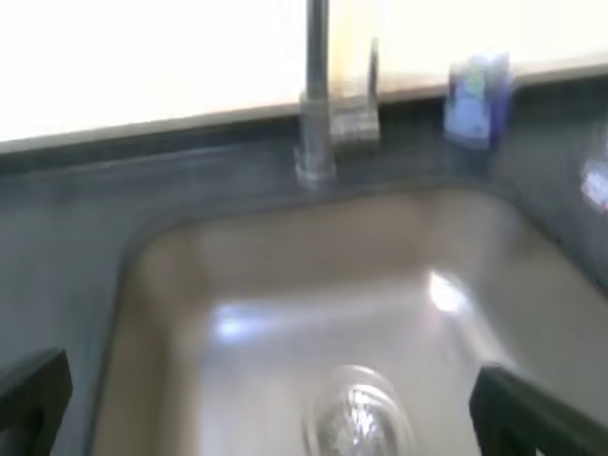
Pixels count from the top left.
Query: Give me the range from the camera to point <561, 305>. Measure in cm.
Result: roughly 41.3 centimeters
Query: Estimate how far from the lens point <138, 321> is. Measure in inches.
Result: roughly 15.8 inches
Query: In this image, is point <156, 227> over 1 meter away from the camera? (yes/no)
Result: no
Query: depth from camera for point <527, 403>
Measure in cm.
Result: roughly 8.4 centimeters
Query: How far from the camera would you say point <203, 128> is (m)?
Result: roughly 0.537 meters
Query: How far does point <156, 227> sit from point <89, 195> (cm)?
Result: roughly 11.9 centimeters
